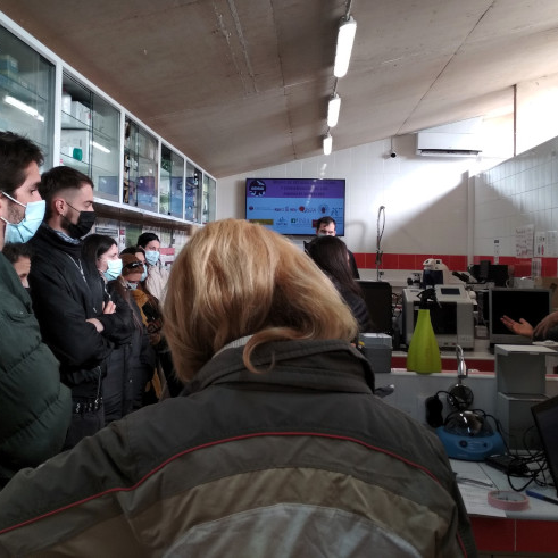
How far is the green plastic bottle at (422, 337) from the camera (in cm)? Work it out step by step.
Edges: (424, 308), (424, 374)
Physical span ≈ 26.4 cm
Span in pixels = 374 - 308 = 66 px
Focal length ≈ 610 px
Distance = focal length * physical span / span in pixels = 610 * 26.4 / 66 = 244.0 cm
